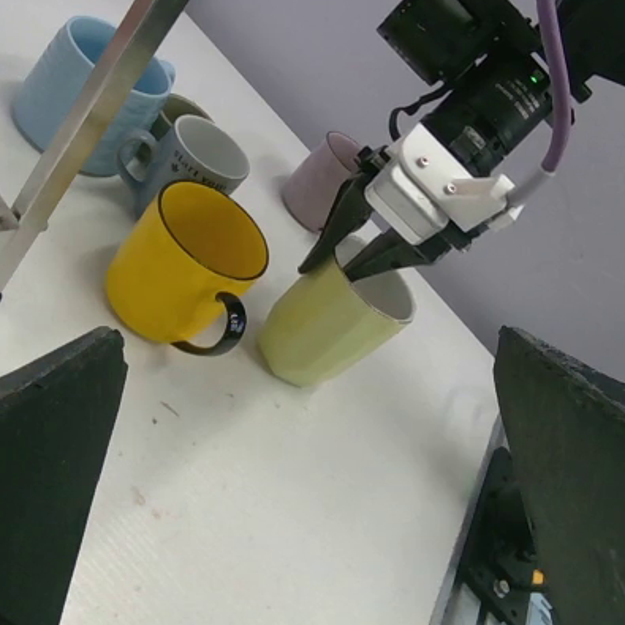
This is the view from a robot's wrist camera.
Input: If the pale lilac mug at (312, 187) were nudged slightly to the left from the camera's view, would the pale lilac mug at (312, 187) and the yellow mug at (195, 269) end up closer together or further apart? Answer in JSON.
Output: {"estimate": "closer together"}
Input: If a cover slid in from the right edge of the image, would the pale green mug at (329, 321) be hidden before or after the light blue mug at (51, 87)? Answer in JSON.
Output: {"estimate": "before"}
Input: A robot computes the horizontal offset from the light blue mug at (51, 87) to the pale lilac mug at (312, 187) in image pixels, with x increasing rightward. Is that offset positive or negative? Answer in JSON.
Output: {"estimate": "positive"}
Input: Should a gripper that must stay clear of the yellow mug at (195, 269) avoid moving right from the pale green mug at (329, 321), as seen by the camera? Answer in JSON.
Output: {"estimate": "no"}
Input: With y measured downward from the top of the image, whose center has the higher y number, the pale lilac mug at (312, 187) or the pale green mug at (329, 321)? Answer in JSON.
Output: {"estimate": "the pale green mug"}
